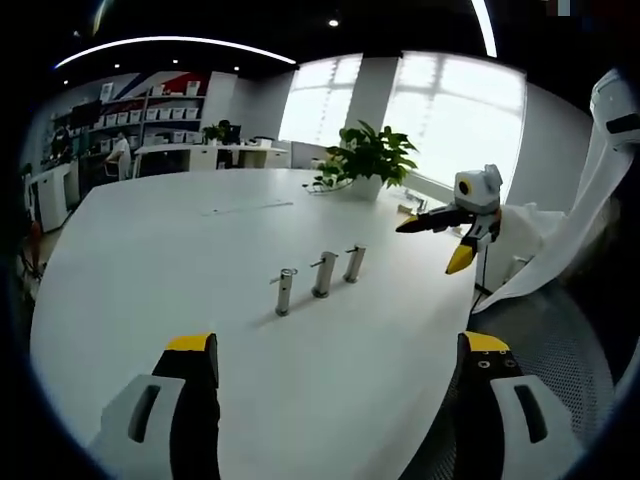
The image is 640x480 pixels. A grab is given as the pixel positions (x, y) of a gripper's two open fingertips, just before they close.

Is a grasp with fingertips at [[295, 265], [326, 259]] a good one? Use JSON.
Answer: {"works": false, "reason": "misses"}

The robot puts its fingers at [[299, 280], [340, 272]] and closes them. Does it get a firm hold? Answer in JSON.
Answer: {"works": true}

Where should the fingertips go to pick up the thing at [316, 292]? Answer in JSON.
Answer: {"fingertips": [[313, 270], [337, 276]]}

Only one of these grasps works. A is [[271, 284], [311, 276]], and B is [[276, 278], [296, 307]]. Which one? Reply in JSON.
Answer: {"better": "B", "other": "slips"}

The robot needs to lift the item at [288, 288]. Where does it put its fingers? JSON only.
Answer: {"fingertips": [[257, 296], [302, 286]]}

